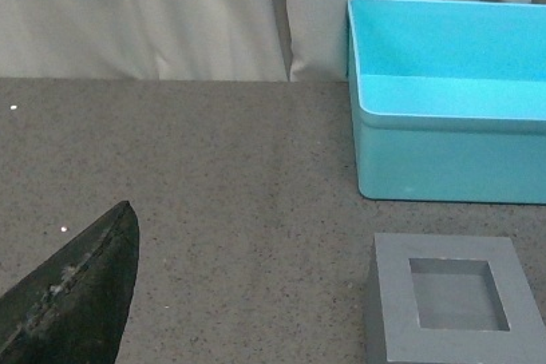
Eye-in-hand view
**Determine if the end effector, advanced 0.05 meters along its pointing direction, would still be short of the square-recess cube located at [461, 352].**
Yes

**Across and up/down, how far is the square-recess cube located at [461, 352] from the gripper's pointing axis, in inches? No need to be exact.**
3 right / 7 down

